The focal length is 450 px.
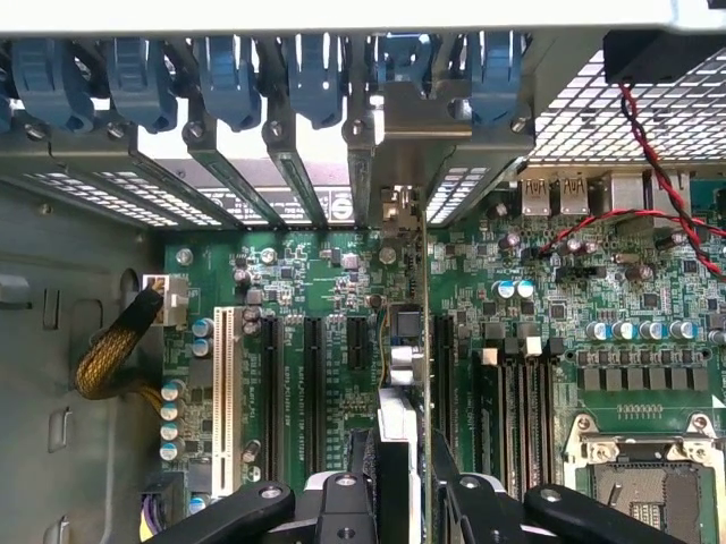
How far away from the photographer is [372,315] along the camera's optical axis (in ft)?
0.72

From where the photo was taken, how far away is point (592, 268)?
0.686 feet

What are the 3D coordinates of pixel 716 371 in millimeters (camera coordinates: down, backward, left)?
(46, -216, -173)

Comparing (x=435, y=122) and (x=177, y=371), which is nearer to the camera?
(x=435, y=122)

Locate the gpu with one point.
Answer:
[399, 363]

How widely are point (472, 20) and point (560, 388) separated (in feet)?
0.63

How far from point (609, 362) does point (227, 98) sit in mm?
208

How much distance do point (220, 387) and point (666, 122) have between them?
0.664 feet

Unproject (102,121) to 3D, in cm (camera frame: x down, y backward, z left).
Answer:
(-3.9, -11.2, 6.6)

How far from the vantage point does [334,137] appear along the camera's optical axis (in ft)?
0.38

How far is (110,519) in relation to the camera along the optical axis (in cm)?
18.6

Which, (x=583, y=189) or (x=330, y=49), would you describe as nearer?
(x=330, y=49)

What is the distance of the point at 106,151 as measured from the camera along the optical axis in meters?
0.11

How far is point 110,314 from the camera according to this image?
0.19m

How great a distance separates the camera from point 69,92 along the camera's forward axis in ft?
0.33

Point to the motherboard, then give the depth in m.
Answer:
(330, 341), 0.219 m

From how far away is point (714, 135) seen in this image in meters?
0.16

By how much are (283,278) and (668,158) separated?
17.7cm

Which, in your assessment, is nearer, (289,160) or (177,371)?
(289,160)
